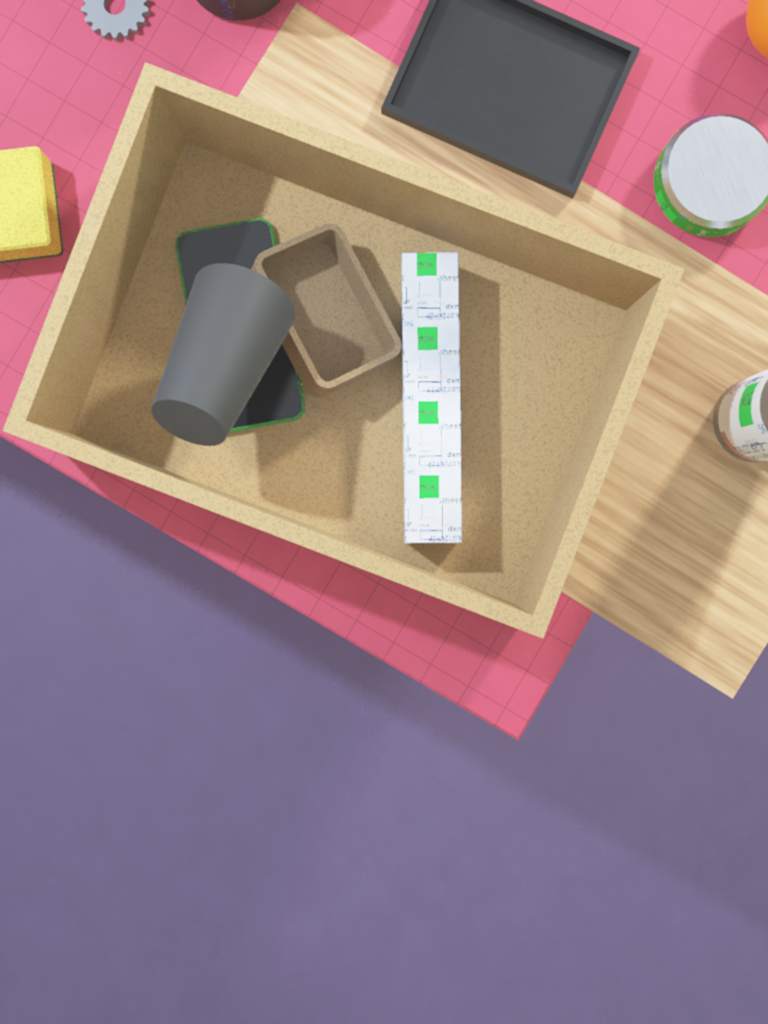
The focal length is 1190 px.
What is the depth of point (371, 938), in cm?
164.1
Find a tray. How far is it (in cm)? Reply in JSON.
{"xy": [329, 310], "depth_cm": 88.6}
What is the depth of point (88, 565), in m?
1.647
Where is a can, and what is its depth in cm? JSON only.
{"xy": [713, 175], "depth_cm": 86.7}
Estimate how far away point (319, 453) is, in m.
0.897
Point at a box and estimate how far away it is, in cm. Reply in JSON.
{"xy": [431, 398], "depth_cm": 85.3}
